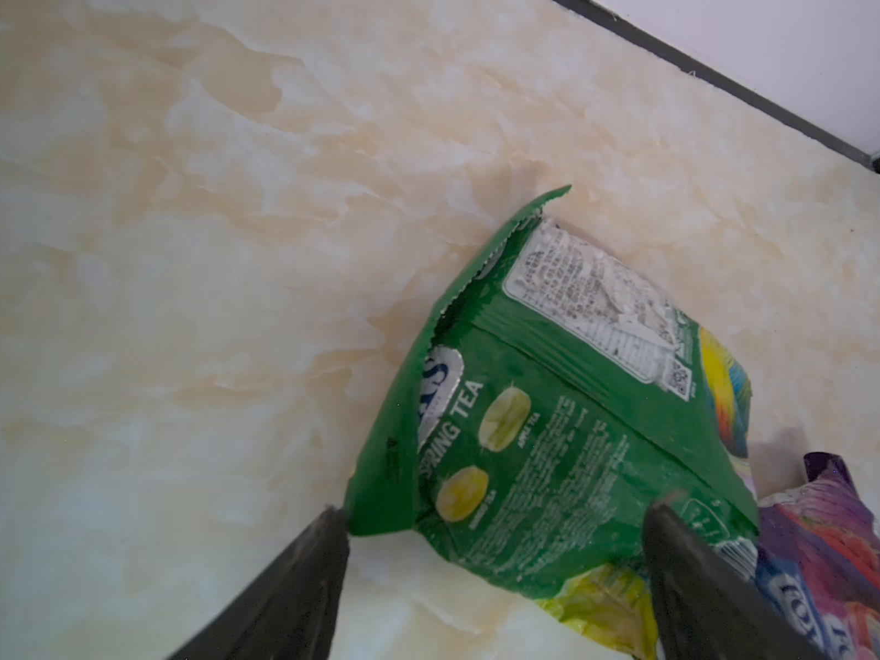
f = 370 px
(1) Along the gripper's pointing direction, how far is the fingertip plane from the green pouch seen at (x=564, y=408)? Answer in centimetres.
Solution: 2.3cm
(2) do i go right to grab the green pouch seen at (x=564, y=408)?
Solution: yes
